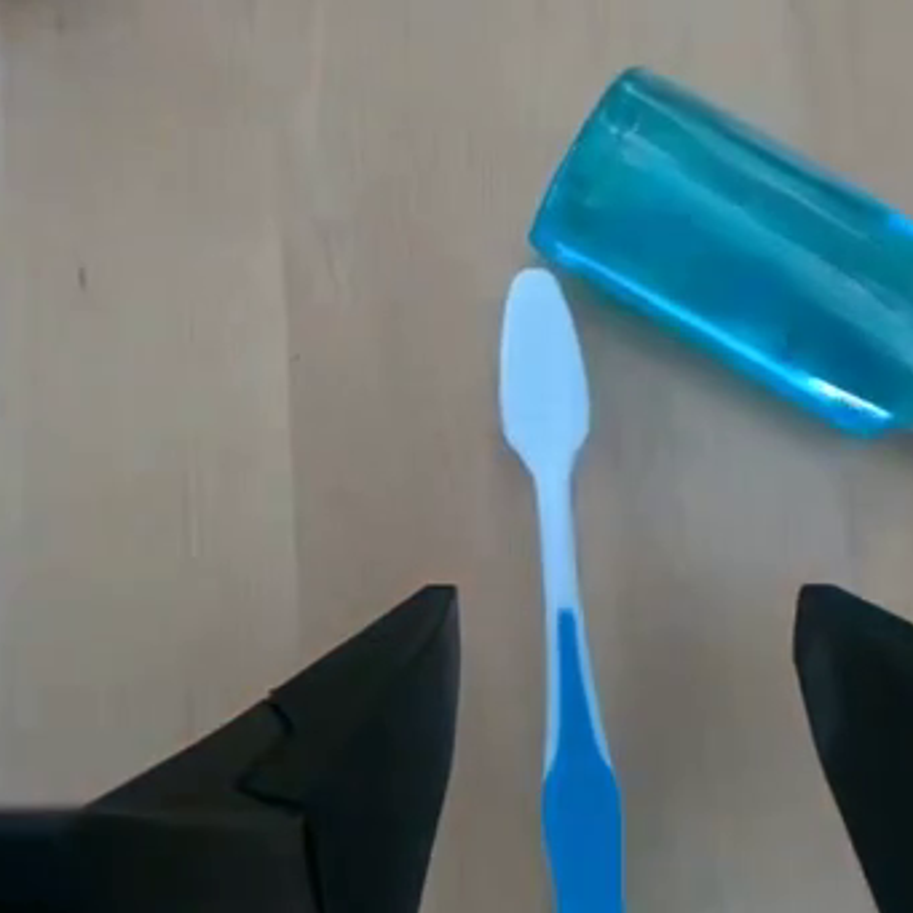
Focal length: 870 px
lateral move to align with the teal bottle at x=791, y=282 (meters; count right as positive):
+0.025
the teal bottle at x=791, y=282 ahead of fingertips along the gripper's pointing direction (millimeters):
39
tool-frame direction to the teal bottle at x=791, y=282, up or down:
up
